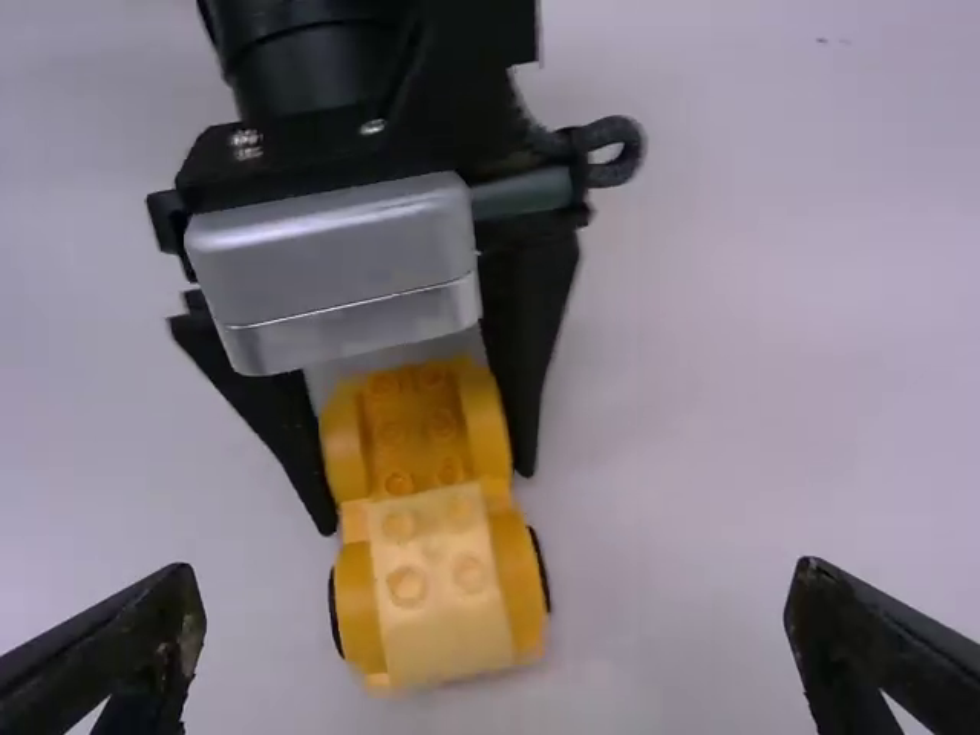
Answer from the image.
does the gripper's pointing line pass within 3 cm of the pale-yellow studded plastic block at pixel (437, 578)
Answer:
no
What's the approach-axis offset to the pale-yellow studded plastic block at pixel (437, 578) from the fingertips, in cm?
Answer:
4.5 cm
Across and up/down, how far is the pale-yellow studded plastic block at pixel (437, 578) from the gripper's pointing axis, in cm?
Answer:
left: 1.5 cm, down: 4.1 cm
